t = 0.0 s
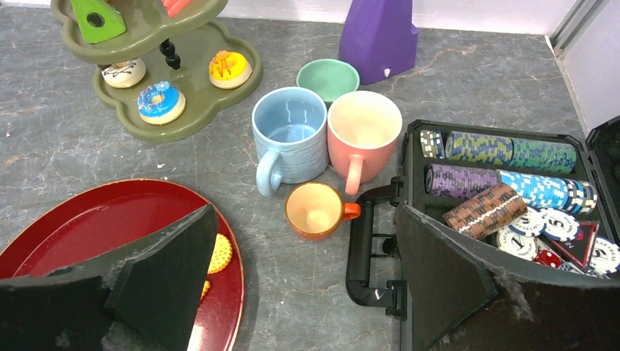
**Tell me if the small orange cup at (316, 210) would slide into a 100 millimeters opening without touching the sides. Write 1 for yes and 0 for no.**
1

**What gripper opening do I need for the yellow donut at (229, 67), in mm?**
68 millimeters

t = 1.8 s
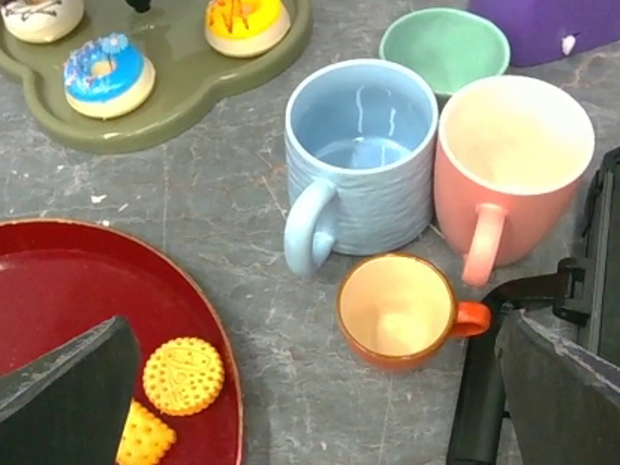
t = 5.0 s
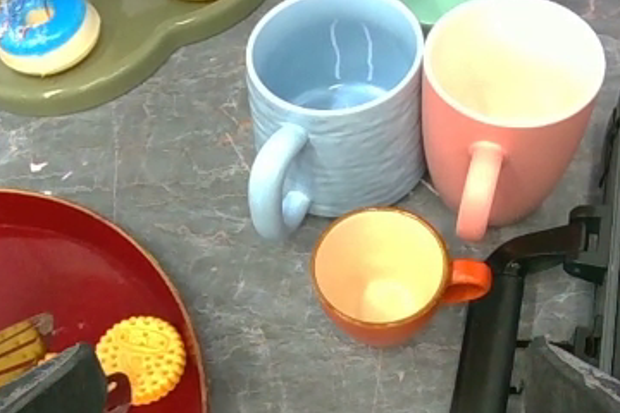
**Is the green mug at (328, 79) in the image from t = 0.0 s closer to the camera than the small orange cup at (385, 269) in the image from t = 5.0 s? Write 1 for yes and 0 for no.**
0

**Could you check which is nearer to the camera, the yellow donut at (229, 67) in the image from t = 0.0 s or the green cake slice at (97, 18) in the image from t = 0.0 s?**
the green cake slice

